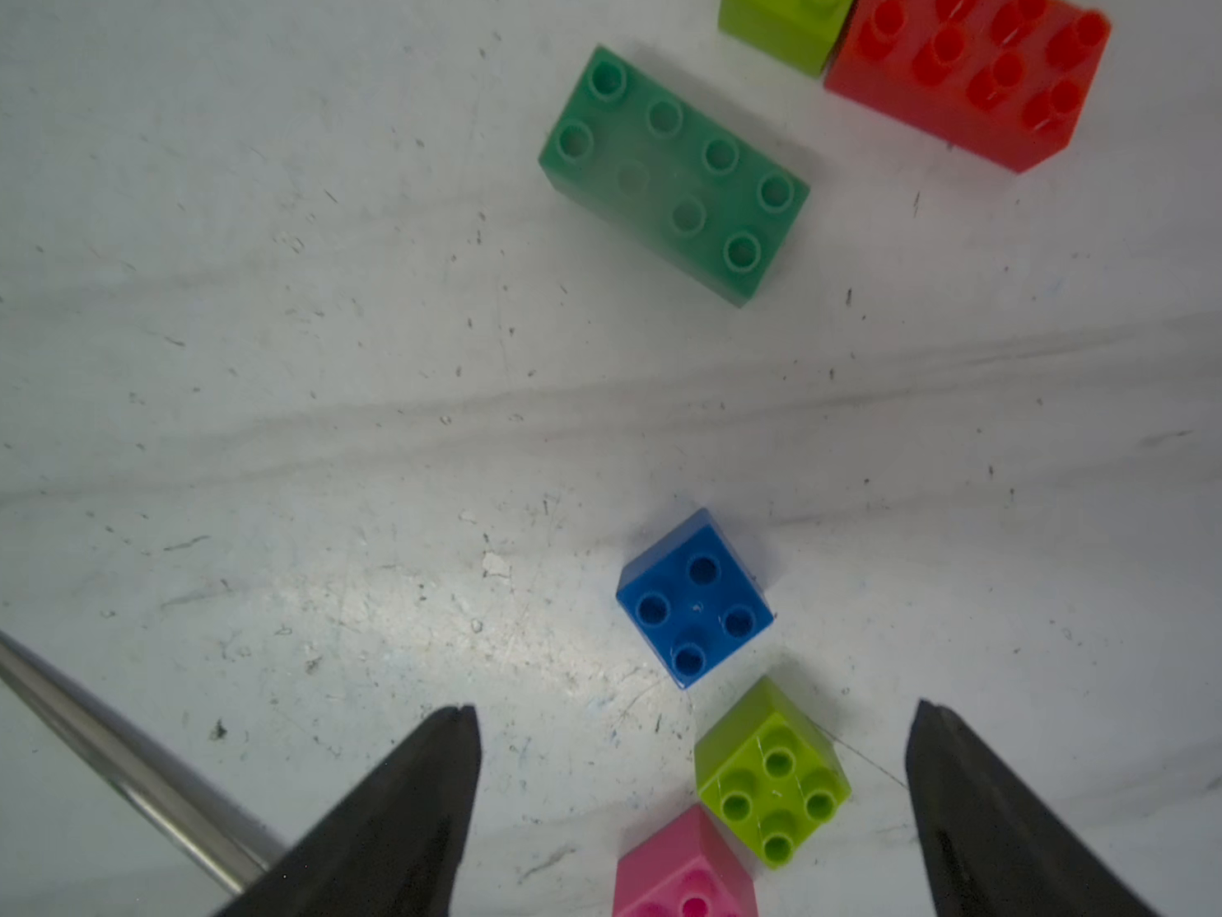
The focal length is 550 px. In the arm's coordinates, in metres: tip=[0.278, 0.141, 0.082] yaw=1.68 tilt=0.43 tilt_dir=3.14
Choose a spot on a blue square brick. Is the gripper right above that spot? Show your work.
Blue square brick: pixel (695, 601)
Spot straight below the gripper: (686, 615)
Error right in the image: about 0.002 m
Error up in the image: about 0.004 m
Image right, in the arm's axes = (cos(yaw), sin(yaw)) = (cos(1.68), sin(1.68)) = (-0.109, 0.994)
Image up, in the arm's axes = (-sin(yaw), cos(yaw)) = (-0.994, -0.109)
Move = error right * image right + error up * image up = 0.002 * (-0.109, 0.994) + 0.004 * (-0.994, -0.109) = (-0.004, 0.002) m
Target = tip + move = (0.278, 0.141) + (-0.004, 0.002) = (0.274, 0.143) m
Distance to move = sqrt((-0.004)^2 + 0.002^2) = 0.004 m
Lined up (within 0.02 m)? 0.004 < 0.02, so yes
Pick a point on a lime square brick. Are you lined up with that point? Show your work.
Lime square brick: pixel (769, 774)
Spot straight below the gripper: (686, 615)
Error right in the image: about 0.024 m
Error up in the image: about -0.042 m
Image right, in the arm's axes = (cos(yaw), sin(yaw)) = (cos(1.68), sin(1.68)) = (-0.109, 0.994)
Image up, in the arm's axes = (-sin(yaw), cos(yaw)) = (-0.994, -0.109)
Move = error right * image right + error up * image up = 0.024 * (-0.109, 0.994) + (-0.042) * (-0.994, -0.109) = (0.039, 0.028) m
Target = tip + move = (0.278, 0.141) + (0.039, 0.028) = (0.317, 0.169) m
Distance to move = sqrt(0.039^2 + 0.028^2) = 0.048 m
Lined up (within 0.02 m)? 0.048 >= 0.02, so no
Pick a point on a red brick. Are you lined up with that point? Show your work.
Red brick: pixel (971, 49)
Spot straight below the gripper: (686, 615)
Error right in the image: about 0.073 m
Error up in the image: about 0.138 m
Image right, in the arm's axes = (cos(yaw), sin(yaw)) = (cos(1.68), sin(1.68)) = (-0.109, 0.994)
Image up, in the arm's axes = (-sin(yaw), cos(yaw)) = (-0.994, -0.109)
Move = error right * image right + error up * image up = 0.073 * (-0.109, 0.994) + 0.138 * (-0.994, -0.109) = (-0.145, 0.058) m
Target = tip + move = (0.278, 0.141) + (-0.145, 0.058) = (0.133, 0.199) m
Distance to move = sqrt((-0.145)^2 + 0.058^2) = 0.156 m
Lined up (within 0.02 m)? 0.156 >= 0.02, so no
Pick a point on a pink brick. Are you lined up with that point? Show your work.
Pink brick: pixel (683, 869)
Spot straight below the gripper: (686, 615)
Error right in the image: about 0.000 m
Error up in the image: about -0.070 m
Image right, in the arm's axes = (cos(yaw), sin(yaw)) = (cos(1.68), sin(1.68)) = (-0.109, 0.994)
Image up, in the arm's axes = (-sin(yaw), cos(yaw)) = (-0.994, -0.109)
Move = error right * image right + error up * image up = 0.000 * (-0.109, 0.994) + (-0.070) * (-0.994, -0.109) = (0.070, 0.008) m
Target = tip + move = (0.278, 0.141) + (0.070, 0.008) = (0.348, 0.149) m
Distance to move = sqrt(0.070^2 + 0.008^2) = 0.070 m
Lined up (within 0.02 m)? 0.070 >= 0.02, so no
